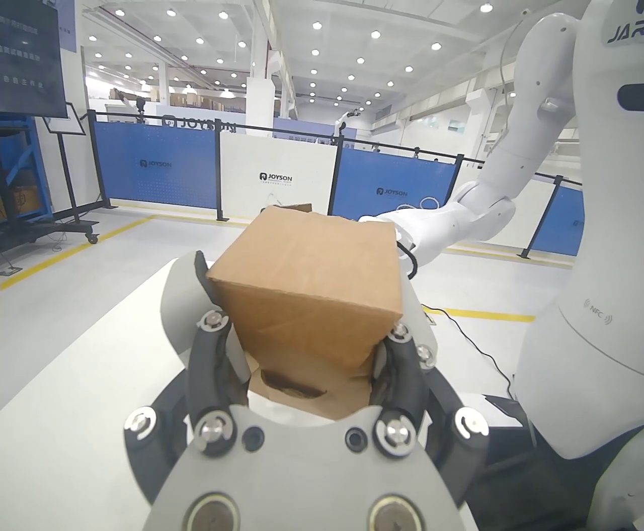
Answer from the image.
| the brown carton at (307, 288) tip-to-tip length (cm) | 10.4 |
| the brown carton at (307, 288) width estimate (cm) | 6.7 |
